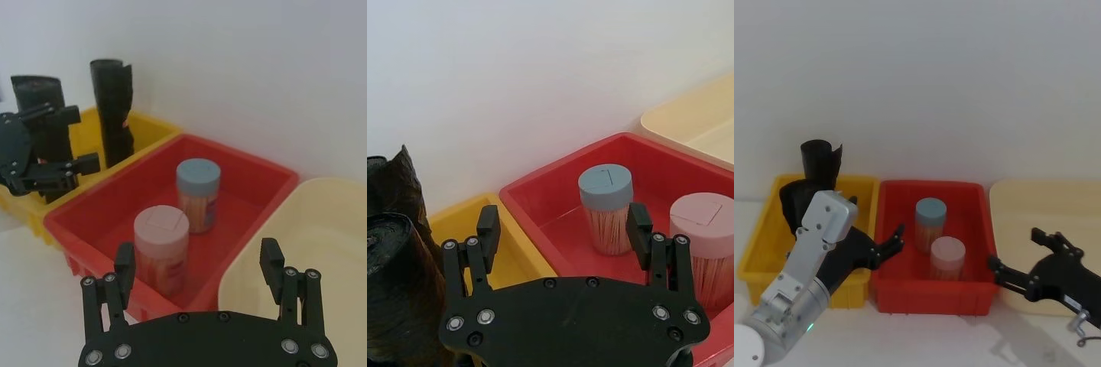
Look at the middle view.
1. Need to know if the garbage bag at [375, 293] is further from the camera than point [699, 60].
No
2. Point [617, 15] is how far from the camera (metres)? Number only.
0.354
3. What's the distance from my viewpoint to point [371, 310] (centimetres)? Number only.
12.4
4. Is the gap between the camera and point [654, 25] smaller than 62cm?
Yes
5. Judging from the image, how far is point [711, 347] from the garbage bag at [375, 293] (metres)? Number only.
0.169
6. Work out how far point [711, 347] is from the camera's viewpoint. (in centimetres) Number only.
15.9
